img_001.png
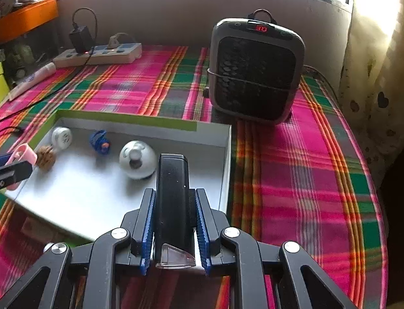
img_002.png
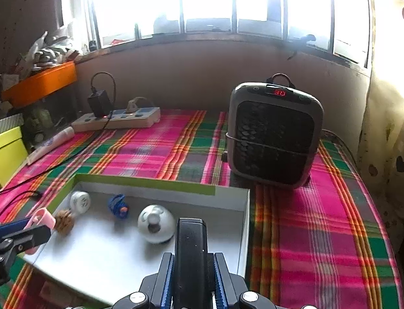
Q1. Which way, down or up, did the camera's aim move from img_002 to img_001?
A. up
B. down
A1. B

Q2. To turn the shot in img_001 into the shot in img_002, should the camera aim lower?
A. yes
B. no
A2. B

